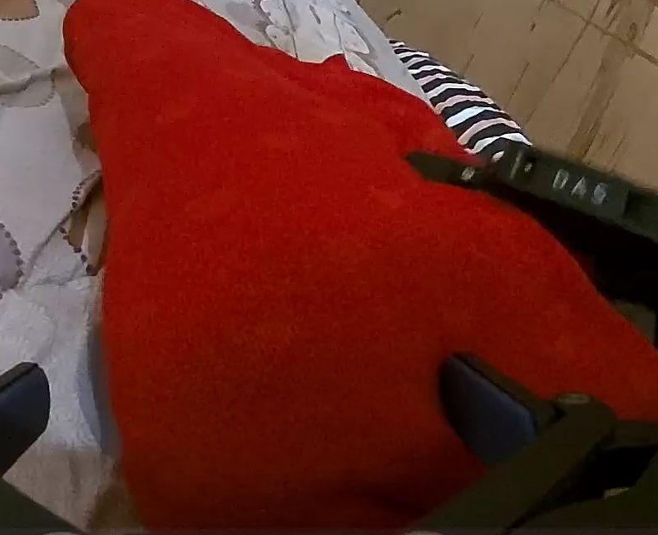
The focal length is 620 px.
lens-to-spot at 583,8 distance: 88 centimetres.
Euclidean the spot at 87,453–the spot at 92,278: 7 centimetres.
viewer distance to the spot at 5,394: 11 centimetres.
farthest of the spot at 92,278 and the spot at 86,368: The spot at 92,278.
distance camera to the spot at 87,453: 17 centimetres.
